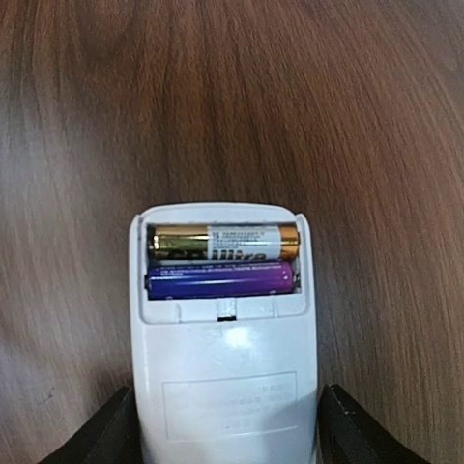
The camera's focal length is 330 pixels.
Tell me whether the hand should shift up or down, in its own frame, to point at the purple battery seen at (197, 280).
Shift up.

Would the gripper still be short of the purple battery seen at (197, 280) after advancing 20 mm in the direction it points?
no

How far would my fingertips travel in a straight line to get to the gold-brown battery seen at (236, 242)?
That's about 5.2 cm.

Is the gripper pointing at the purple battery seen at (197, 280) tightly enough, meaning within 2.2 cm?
no

